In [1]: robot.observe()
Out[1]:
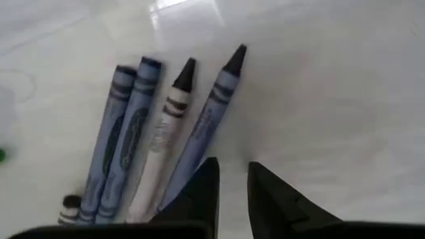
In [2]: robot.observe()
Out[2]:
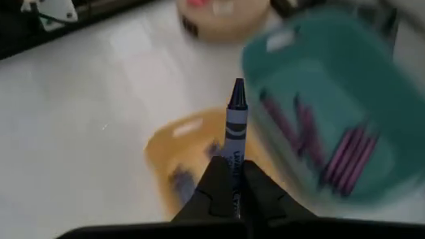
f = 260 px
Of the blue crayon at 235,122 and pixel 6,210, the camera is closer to the blue crayon at 235,122.
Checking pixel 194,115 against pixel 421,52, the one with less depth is pixel 194,115.
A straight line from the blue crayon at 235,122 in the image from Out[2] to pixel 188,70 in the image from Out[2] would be 288 mm long.
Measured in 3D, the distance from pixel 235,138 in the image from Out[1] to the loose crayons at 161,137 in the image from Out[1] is 30 mm.
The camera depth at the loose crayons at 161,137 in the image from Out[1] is 108 mm.
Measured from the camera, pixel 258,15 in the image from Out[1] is 97 mm away.
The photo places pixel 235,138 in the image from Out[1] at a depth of 107 mm.
